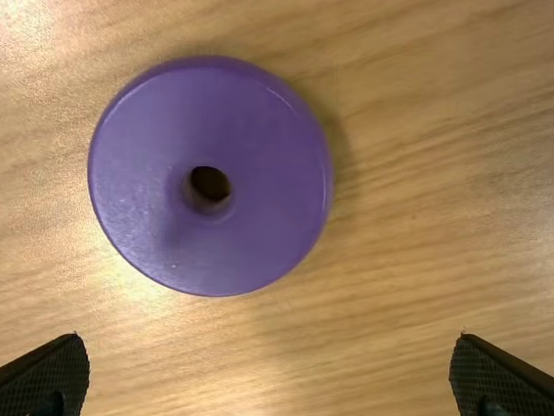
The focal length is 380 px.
In this picture, how far from the camera is the spot at [407, 307], in cm? Number only. Answer: 15.2
Looking at this photo, what's the depth of the spot at [398, 372], in cm? Number only. Answer: 16.3
Measure how far the spot at [264, 205] and the spot at [453, 180] are from each other. (Unit: cm) Number only. Answer: 6.9
Is the spot at [244, 213] in excess of 9 centimetres from the lens? Reply YES or NO. Answer: YES.
Tell me how far into the scene the spot at [453, 180] sits, measured from the camera. (Unit: cm) Number only. Answer: 13.5
